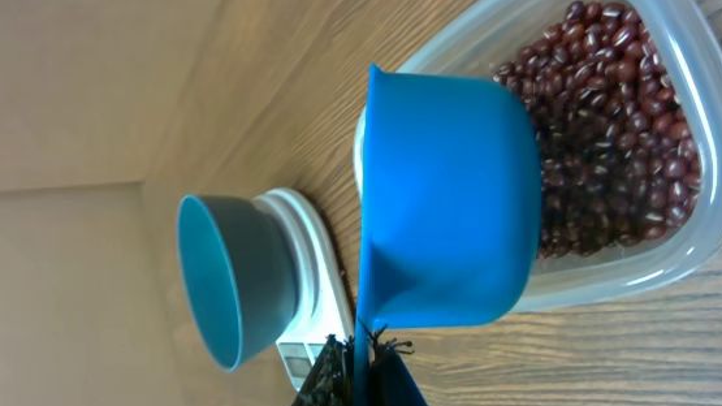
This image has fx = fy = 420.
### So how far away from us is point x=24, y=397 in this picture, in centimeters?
89.5 cm.

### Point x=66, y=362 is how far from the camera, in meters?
0.950 m from the camera.

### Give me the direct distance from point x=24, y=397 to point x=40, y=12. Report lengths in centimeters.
It's about 82.6 cm.

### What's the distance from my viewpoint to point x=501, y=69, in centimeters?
Depth: 19.2 cm.

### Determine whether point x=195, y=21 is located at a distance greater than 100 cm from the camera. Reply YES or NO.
NO

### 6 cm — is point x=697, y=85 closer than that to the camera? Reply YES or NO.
NO

